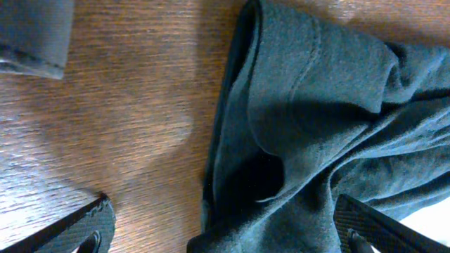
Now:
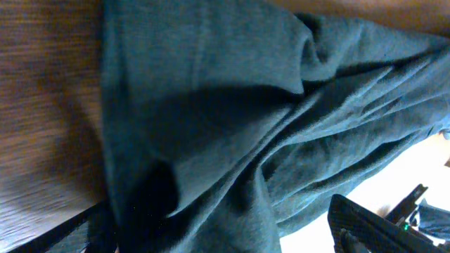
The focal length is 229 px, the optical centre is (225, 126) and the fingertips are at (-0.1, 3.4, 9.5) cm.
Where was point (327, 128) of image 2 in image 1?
[396, 147]
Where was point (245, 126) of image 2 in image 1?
[332, 136]
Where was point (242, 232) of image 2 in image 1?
[312, 229]
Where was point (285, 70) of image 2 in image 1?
[370, 91]
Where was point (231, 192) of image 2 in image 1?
[304, 192]
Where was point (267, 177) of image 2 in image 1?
[332, 186]
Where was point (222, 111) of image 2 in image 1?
[312, 120]
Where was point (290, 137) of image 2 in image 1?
[364, 150]
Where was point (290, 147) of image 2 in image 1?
[355, 161]
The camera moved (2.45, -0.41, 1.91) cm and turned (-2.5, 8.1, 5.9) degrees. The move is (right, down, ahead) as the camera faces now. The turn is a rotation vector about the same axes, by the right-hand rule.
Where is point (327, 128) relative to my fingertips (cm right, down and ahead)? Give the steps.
Same point in image 1: (396, 147)
Lens distortion: small
Without the rotation = (396, 147) rotated by (2.5, -8.1, -5.9) degrees = (351, 121)
Disparity in x = 351 − 327 = 24 px
Pixels from centre = 351 − 225 = 126 px
Depth = (focal length × move right − pixels from centre × move ahead) / disparity = (229 × 2.45 − 126 × 1.91) / 24 = (561.05 − 240.66) / 24 = 320.39 / 24 = 13.3 cm
Right of the camera = (x − centre x) × depth / focal length = (327 − 225) × 13.3 / 229 = 5.9 cm
Down from the camera = (y − centre y) × depth / focal length = (128 − 126) × 13.3 / 229 = 0.1 cm
Offset = (right, down, depth) − fingertips = (5.9, 0.1, 13.3) − (-0.1, 3.4, 9.5) = (6.0, -3.3, 3.8) cm
Between the fingers? no
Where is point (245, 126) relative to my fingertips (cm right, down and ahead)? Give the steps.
Same point in image 1: (332, 136)
Lens distortion: small
Without the rotation = (332, 136) rotated by (2.5, -8.1, -5.9) degrees = (295, 117)
Disparity in x = 295 − 245 = 50 px
Pixels from centre = 295 − 225 = 70 px
Depth = (focal length × move right − pixels from centre × move ahead) / disparity = (229 × 2.45 − 70 × 1.91) / 50 = (561.05 − 133.7) / 50 = 427.35 / 50 = 8.5 cm
Right of the camera = (x − centre x) × depth / focal length = (245 − 225) × 8.5 / 229 = 0.7 cm
Down from the camera = (y − centre y) × depth / focal length = (126 − 126) × 8.5 / 229 = 0.0 cm
Offset = (right, down, depth) − fingertips = (0.7, 0.0, 8.5) − (-0.1, 3.4, 9.5) = (0.8, -3.4, -1.0) cm
Between the fingers? no
